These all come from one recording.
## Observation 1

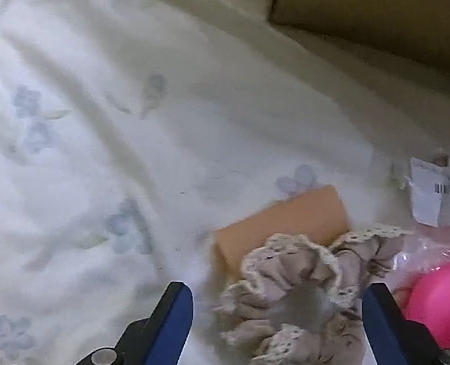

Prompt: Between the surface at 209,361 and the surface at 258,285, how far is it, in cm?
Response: 4.4 centimetres.

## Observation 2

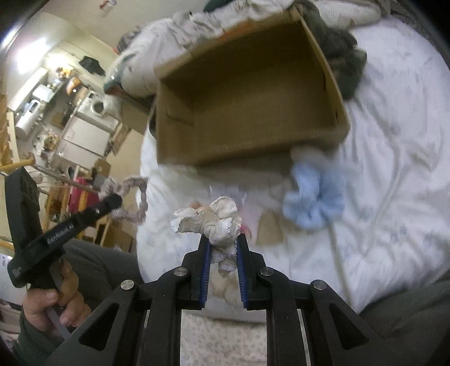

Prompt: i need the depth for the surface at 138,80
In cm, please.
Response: 45.1 centimetres.

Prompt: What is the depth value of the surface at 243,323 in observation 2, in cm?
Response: 23.2 centimetres.

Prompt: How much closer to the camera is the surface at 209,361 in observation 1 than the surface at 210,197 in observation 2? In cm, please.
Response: 16.9 centimetres.

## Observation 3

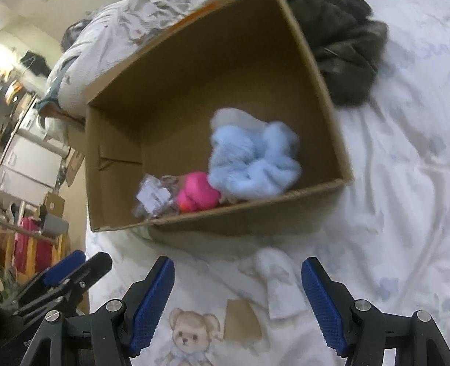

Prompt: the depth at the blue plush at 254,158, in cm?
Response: 19.5 centimetres.

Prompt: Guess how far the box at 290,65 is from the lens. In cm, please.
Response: 23.5 centimetres.

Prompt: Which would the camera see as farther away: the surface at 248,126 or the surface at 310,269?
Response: The surface at 248,126.

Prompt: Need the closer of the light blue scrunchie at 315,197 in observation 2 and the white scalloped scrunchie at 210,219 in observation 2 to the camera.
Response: The white scalloped scrunchie.

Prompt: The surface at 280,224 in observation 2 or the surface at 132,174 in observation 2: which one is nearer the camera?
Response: The surface at 280,224 in observation 2.

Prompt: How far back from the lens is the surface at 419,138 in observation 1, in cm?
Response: 14.4 centimetres.

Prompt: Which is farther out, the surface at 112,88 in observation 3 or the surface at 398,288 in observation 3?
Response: The surface at 112,88 in observation 3.

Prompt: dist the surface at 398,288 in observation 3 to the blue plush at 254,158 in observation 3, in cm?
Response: 17.3 centimetres.

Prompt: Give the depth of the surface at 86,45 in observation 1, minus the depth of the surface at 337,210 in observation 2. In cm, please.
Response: -3.5 centimetres.

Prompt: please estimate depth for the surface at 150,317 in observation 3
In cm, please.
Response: 7.6 centimetres.

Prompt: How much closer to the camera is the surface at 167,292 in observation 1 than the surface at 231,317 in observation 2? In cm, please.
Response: 12.6 centimetres.

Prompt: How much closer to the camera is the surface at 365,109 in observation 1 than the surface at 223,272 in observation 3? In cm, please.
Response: 8.3 centimetres.

